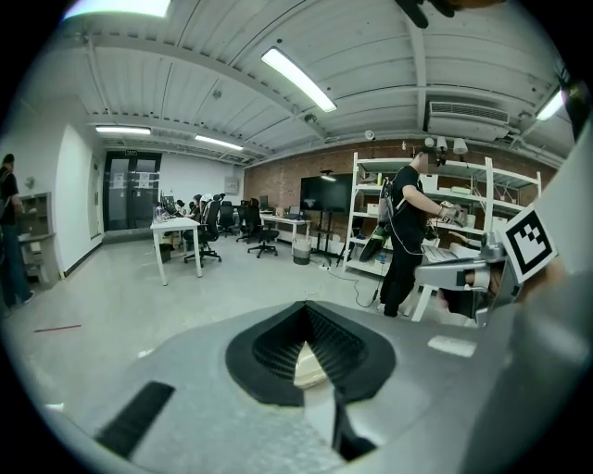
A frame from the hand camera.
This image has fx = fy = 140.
Is pixel (219,118) located more distant from the camera compared to pixel (285,151)?

no

If I'm looking through this camera, how far away is pixel (321,253)?

about 10.2 feet

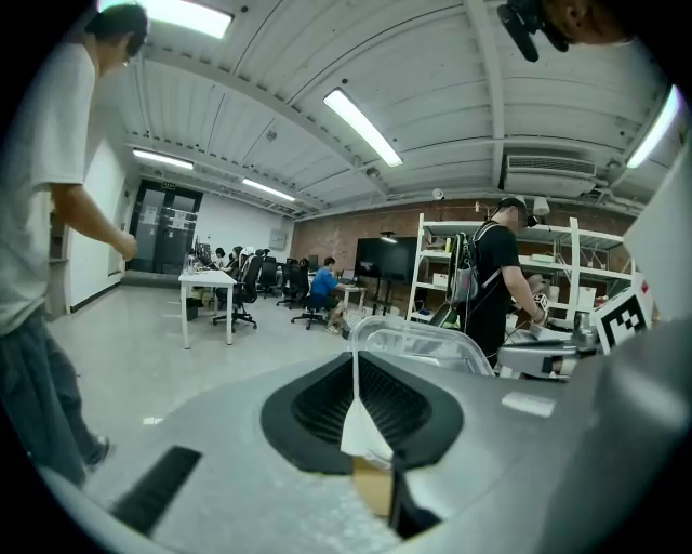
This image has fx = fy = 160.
If I'm looking through this camera, how far away is pixel (212,314)?

about 7.2 feet

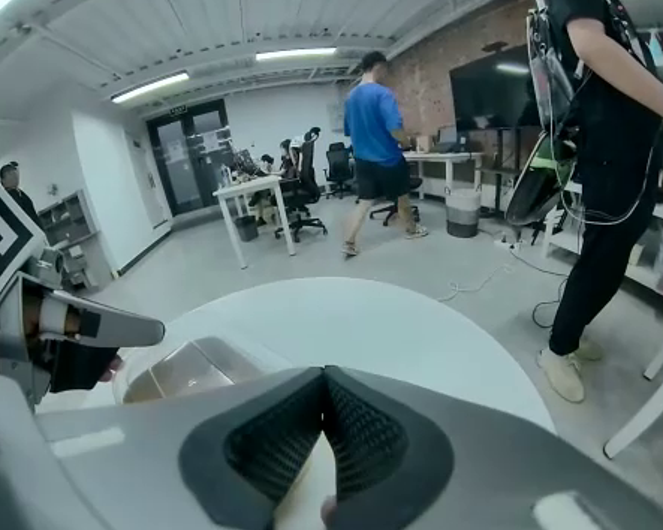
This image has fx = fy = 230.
If I'm looking through this camera, how far away is pixel (292,252)?

about 7.0 feet

